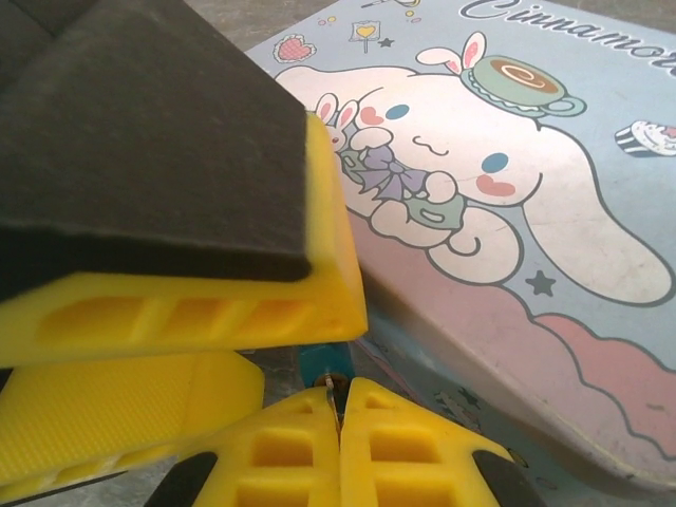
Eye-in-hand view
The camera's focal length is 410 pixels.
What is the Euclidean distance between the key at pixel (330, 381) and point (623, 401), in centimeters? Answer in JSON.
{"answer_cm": 5.5}
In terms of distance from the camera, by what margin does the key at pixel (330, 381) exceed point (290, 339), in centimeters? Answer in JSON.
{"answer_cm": 2.5}
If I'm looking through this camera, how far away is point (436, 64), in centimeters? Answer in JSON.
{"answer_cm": 13.7}
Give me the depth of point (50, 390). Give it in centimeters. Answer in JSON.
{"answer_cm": 8.7}
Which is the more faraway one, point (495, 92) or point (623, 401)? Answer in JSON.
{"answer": "point (495, 92)"}
